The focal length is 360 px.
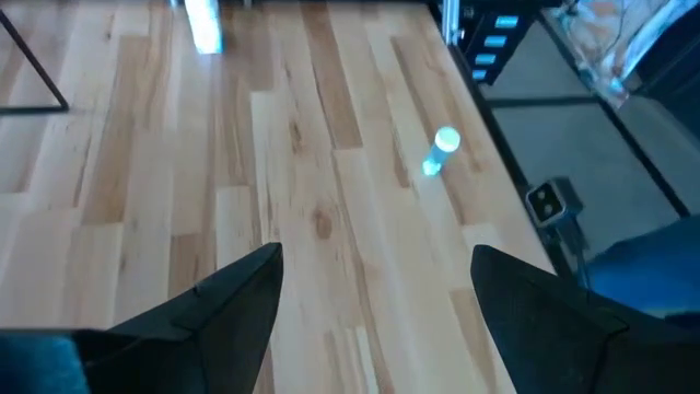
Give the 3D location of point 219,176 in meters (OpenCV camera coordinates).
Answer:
(-0.148, -0.026, 0.393)

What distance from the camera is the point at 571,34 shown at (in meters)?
2.06

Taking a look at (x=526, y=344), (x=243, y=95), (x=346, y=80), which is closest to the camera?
(x=526, y=344)

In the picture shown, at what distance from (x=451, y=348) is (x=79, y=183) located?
415 mm

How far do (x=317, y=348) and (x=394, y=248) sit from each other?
0.13 meters

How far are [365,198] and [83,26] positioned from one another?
443mm

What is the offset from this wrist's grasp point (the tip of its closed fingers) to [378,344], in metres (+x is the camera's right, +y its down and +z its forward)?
(0.015, 0.120, 0.231)

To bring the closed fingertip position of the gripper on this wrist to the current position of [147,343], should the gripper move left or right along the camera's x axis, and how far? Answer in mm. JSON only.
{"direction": "left", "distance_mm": 36}

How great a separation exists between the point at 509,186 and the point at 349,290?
25.0 cm

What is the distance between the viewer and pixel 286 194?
1.299 feet

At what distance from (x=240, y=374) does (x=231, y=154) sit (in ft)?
1.20

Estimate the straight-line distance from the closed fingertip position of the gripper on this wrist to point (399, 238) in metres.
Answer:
0.29

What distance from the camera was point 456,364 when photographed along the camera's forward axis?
344mm

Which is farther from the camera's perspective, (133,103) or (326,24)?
(326,24)

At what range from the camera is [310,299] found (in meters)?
0.35

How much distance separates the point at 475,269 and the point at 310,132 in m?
0.36

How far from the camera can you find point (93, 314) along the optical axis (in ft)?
1.01

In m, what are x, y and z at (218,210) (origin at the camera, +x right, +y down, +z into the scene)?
(-0.142, 0.011, 0.373)

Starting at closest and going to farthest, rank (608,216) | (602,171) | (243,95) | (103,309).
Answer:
(103,309)
(243,95)
(608,216)
(602,171)

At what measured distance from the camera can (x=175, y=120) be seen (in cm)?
41.9

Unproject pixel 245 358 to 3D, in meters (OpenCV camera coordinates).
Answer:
(-0.023, 0.035, 0.077)

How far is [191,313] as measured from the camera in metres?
0.06

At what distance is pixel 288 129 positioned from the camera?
1.442ft

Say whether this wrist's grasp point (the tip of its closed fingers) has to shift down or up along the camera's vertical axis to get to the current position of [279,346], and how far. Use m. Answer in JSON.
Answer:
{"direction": "down", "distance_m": 0.115}

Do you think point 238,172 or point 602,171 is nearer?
point 238,172

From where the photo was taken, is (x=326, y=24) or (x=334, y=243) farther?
(x=326, y=24)

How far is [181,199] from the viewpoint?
0.37m
